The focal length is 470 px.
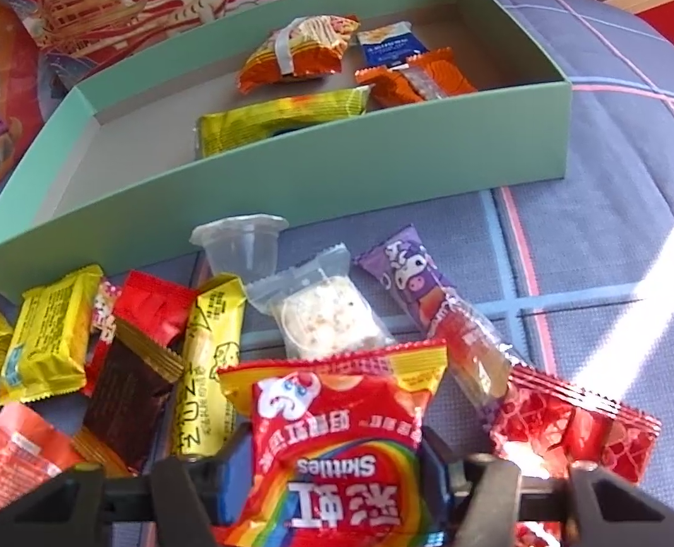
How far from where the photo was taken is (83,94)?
405 millimetres

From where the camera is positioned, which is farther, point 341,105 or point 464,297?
point 341,105

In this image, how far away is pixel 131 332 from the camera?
20.2 cm

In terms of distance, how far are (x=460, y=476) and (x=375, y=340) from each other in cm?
8.9

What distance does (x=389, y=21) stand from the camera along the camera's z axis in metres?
0.372

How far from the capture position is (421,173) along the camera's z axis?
22.4cm

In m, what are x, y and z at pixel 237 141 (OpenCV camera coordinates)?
(-0.061, -0.082, 0.278)

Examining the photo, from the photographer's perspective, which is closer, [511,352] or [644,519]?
[644,519]

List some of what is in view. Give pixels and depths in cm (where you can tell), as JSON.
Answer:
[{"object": "clear-wrapped white cake", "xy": [330, 318]}, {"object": "mint green box", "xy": [380, 159], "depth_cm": 21.6}, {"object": "purple stick", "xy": [417, 285], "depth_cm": 18.9}, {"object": "jelly cup", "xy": [241, 241], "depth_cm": 21.6}, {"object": "red foil pack", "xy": [569, 431], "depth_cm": 13.4}]

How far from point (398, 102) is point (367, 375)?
189mm

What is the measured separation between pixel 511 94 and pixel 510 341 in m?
0.108

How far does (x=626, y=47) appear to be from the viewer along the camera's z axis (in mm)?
328

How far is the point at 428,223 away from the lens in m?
0.228

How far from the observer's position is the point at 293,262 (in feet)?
0.773

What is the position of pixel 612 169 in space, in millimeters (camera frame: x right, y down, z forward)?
(149, -60, 220)

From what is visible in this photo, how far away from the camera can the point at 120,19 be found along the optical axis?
375mm

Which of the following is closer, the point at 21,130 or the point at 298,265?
the point at 298,265

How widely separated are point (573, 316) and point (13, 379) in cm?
27.6
